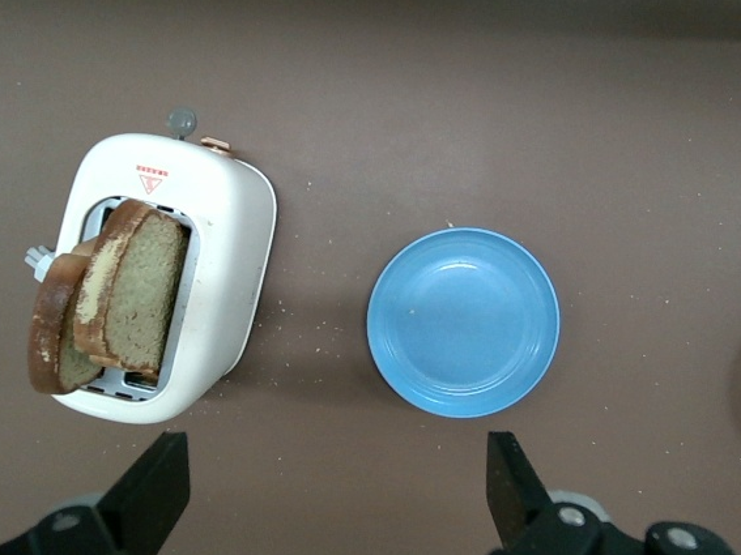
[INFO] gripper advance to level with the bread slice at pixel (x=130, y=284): 15.4 cm
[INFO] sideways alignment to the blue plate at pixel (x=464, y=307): right by 10.8 cm
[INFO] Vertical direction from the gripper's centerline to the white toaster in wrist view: up
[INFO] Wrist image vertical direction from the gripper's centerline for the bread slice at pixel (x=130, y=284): up
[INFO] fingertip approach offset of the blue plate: 37.3 cm
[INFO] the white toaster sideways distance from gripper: left by 10.3 cm
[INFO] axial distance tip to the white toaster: 22.0 cm
